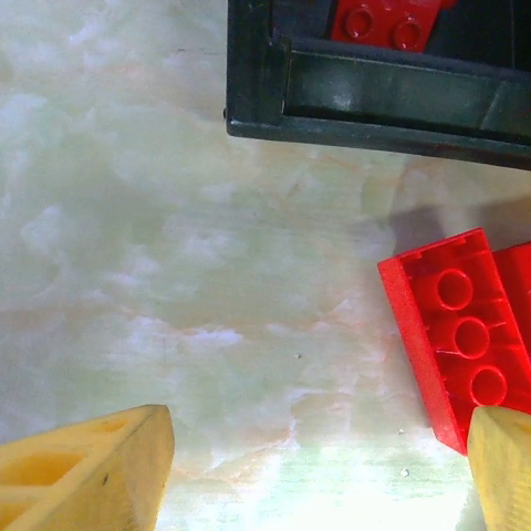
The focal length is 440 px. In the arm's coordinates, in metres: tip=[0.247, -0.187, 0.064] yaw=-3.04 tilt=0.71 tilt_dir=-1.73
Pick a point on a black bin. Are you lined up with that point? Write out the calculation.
Black bin: pixel (404, 105)
Where the gripper would land if it went straight down: (287, 380)
Offset right in the picture ≈ 0.025 m
Offset up in the picture ≈ 0.080 m
Picture right, in the arm's axes = (cos(yaw), sin(yaw)) = (cos(-3.04), sin(-3.04)) = (-0.995, -0.101)
Picture up, in the arm's axes = (-sin(yaw), cos(yaw)) = (0.101, -0.995)
Move = offset right × picture right + offset up × picture up = 0.025 × (-0.995, -0.101) + 0.080 × (0.101, -0.995) = (-0.017, -0.082) m
Target = tip + move = (0.247, -0.187) + (-0.017, -0.082) = (0.230, -0.269) m
Distance to move = √((-0.017)² + (-0.082)²) = 0.084 m
Lined up (within 0.02 m)? 0.084 ≥ 0.02, so no
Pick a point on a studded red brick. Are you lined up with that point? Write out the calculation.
Studded red brick: pixel (470, 337)
Where the gripper would land if it went straight down: (287, 380)
Offset right in the picture ≈ 0.055 m
Offset up in the picture ≈ 0.015 m
Picture right, in the arm's axes = (cos(yaw), sin(yaw)) = (cos(-3.04), sin(-3.04)) = (-0.995, -0.101)
Picture up, in the arm's axes = (-sin(yaw), cos(yaw)) = (0.101, -0.995)
Move = offset right × picture right + offset up × picture up = 0.055 × (-0.995, -0.101) + 0.015 × (0.101, -0.995) = (-0.053, -0.020) m
Target = tip + move = (0.247, -0.187) + (-0.053, -0.020) = (0.194, -0.207) m
Distance to move = √((-0.053)² + (-0.020)²) = 0.057 m
Lined up (within 0.02 m)? 0.057 ≥ 0.02, so no
